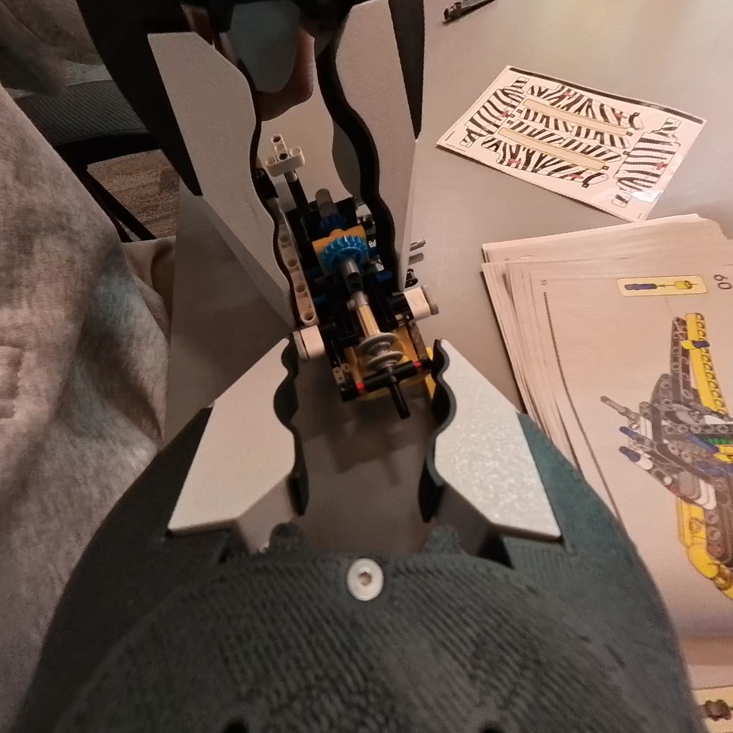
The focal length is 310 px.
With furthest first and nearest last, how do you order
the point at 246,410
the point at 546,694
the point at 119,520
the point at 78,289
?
the point at 78,289 → the point at 246,410 → the point at 119,520 → the point at 546,694

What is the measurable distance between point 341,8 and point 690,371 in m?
0.21

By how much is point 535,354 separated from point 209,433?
156mm

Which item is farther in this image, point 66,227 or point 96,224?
point 96,224

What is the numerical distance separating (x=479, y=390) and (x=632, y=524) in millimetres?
83

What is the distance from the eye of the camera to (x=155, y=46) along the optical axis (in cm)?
8.7

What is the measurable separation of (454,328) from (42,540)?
0.21m

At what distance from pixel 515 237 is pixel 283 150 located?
0.478 ft

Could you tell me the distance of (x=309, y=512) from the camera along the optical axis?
15.1 centimetres

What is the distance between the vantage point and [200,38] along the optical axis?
90 mm

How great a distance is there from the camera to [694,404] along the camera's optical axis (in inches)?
5.43

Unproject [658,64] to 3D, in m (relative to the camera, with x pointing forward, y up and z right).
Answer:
(0.230, 0.226, 0.219)

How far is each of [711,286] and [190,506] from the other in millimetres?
255

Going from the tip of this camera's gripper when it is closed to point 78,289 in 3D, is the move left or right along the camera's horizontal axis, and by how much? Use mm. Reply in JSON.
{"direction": "left", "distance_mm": 121}

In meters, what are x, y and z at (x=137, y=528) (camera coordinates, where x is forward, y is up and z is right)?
(0.060, -0.032, -0.045)

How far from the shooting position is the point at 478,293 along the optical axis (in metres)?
0.18

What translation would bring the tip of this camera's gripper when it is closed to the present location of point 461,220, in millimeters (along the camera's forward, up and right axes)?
(50, 81, 62)

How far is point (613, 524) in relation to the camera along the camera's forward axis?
0.06 metres

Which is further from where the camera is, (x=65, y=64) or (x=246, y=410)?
(x=65, y=64)

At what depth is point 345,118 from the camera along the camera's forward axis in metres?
0.12

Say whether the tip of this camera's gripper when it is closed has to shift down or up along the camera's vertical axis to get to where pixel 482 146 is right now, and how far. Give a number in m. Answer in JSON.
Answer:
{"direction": "up", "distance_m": 0.144}

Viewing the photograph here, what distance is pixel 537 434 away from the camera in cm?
8.2

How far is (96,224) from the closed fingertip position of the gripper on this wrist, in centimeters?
14.8

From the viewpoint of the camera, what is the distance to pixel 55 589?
12.3cm

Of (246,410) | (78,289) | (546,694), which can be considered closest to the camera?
(546,694)

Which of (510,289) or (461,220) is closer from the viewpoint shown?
(510,289)

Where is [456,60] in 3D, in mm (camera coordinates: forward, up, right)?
(259, 257, 75)
